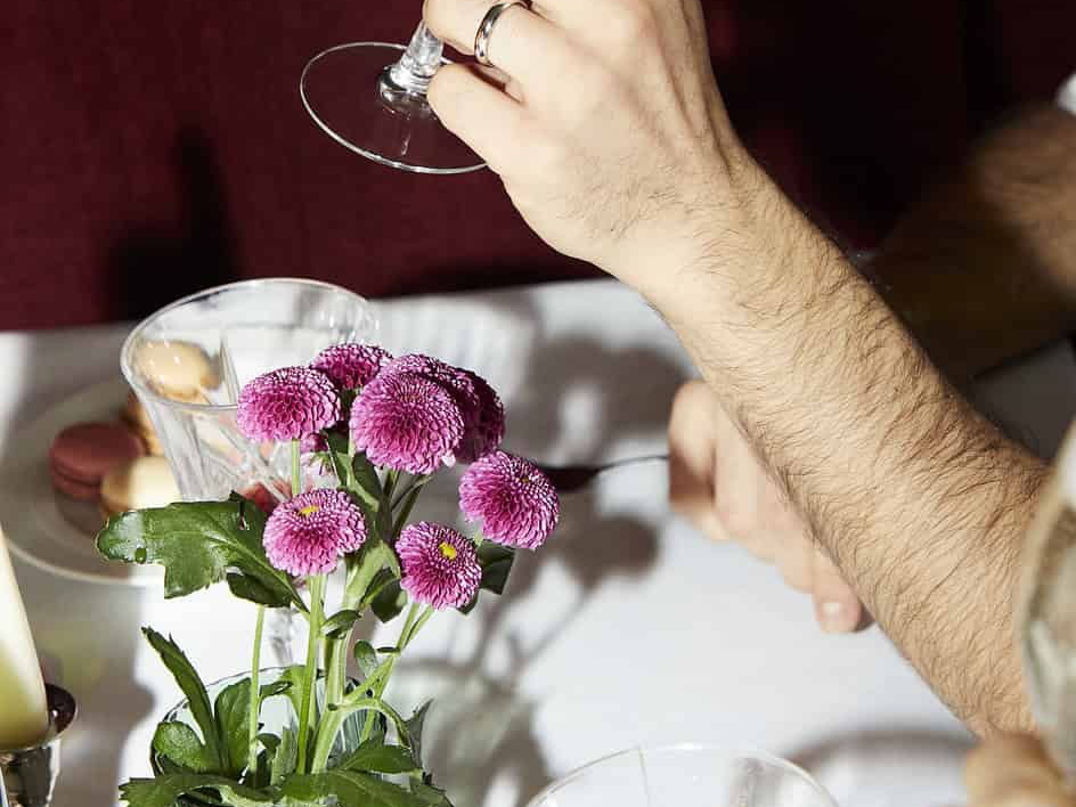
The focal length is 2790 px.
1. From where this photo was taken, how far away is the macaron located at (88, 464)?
89.1cm or so.
